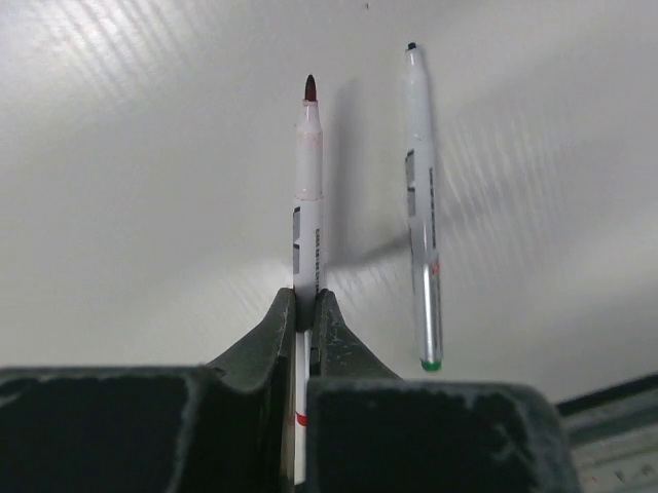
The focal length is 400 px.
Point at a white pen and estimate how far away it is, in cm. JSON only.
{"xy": [422, 153], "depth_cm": 13.6}
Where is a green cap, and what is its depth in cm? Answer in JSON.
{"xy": [430, 367], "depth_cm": 17.3}
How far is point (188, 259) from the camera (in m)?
0.161
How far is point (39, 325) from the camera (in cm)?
17.6
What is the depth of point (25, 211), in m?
0.153
